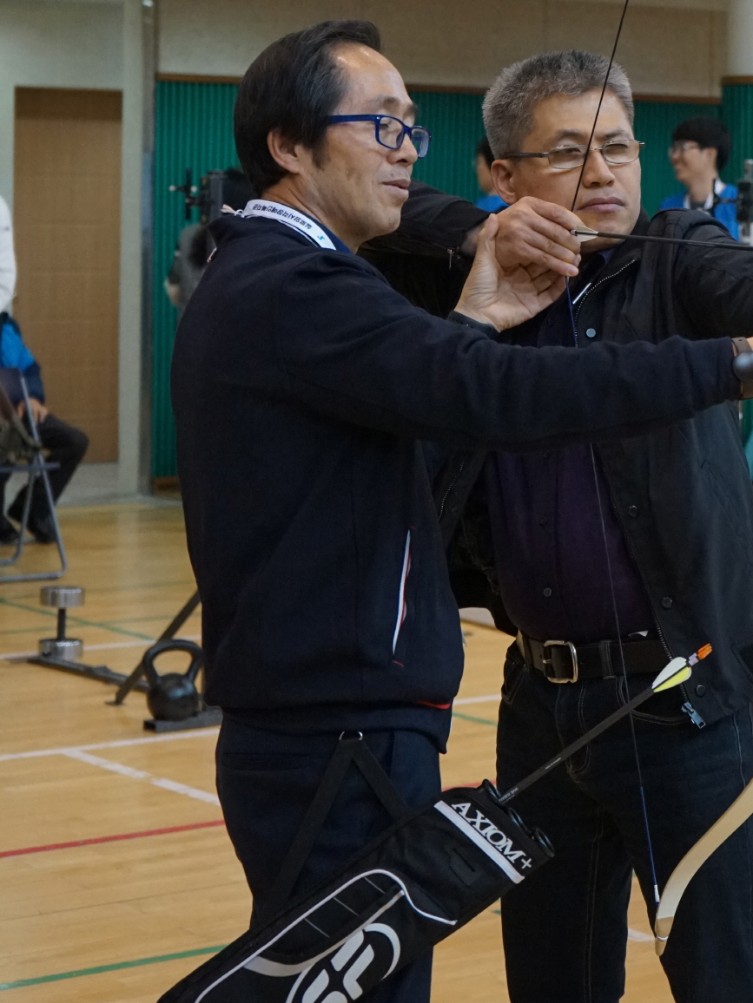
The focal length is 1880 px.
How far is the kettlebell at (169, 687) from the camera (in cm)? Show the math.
Opposite edges: (173, 638), (173, 721)
Actual size ≈ 22.0 cm
Size in the image = 721 - 638 = 83 px
Distance from the camera = focal length * actual size / size in the image = 1880 * 22.0 / 83 = 498.3 cm
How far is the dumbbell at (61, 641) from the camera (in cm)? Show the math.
Opposite edges: (61, 585), (60, 661)
Actual size ≈ 23.2 cm
Size in the image = sqrt((61 - 60)^2 + (661 - 585)^2) = 76 px
Distance from the camera = focal length * actual size / size in the image = 1880 * 23.2 / 76 = 573.9 cm
